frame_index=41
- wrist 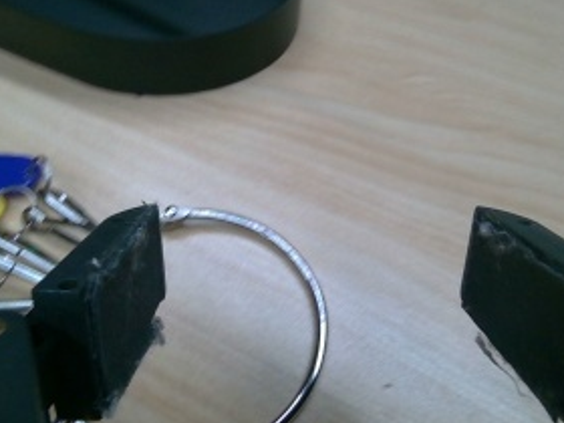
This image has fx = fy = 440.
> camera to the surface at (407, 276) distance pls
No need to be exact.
Roughly 164 millimeters from the viewpoint.
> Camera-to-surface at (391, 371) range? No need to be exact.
About 143 millimeters from the camera.
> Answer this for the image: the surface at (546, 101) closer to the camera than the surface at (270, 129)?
no
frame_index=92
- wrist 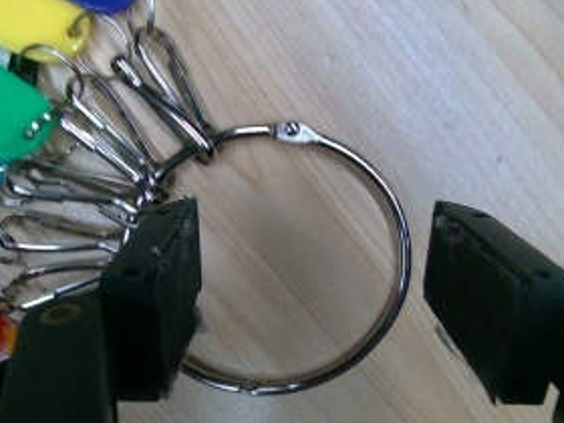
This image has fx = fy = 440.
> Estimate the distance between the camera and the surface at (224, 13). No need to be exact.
It's 128 millimeters away.
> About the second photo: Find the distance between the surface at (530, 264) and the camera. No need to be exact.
Close to 73 millimeters.
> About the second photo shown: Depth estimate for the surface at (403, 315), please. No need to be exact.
I'd estimate 148 millimeters.
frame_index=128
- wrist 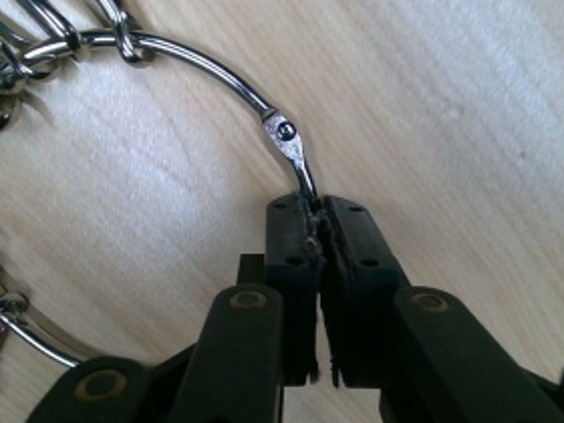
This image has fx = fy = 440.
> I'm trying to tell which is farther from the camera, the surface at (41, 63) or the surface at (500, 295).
The surface at (500, 295) is further away.
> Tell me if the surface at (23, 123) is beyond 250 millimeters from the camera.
no
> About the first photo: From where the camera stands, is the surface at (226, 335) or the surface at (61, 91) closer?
I'd say the surface at (226, 335).
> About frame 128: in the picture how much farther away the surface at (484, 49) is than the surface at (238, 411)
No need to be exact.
Estimated 49 millimeters.
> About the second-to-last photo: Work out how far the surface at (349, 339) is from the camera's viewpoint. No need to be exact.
Depth: 147 millimeters.
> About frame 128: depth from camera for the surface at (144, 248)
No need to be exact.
I'd estimate 112 millimeters.
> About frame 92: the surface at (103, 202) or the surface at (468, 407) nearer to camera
The surface at (103, 202) is nearer.
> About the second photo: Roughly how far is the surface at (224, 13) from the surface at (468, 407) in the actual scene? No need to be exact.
Best guess: 156 millimeters.
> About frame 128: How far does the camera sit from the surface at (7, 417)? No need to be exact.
128 millimeters or so.
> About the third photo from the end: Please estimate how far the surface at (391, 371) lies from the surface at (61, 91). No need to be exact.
It's about 184 millimeters.
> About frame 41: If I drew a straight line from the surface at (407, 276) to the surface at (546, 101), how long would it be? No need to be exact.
Around 142 millimeters.
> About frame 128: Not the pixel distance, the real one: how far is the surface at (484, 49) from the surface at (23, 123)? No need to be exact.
Close to 107 millimeters.
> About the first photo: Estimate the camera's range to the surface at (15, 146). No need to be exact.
Looks like 180 millimeters.
